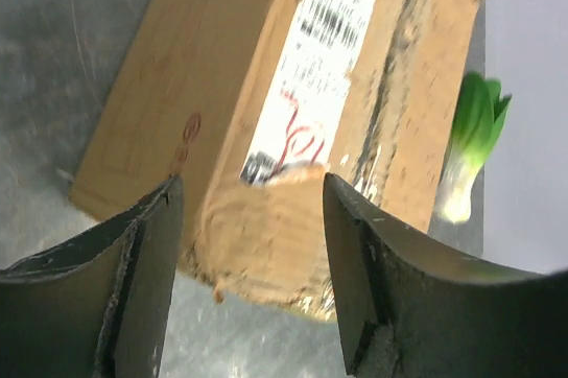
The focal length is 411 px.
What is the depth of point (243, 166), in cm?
18.5
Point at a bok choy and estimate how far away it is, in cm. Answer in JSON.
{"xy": [471, 140], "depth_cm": 63.2}
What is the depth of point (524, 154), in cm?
76.4
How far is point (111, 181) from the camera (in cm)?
25.8
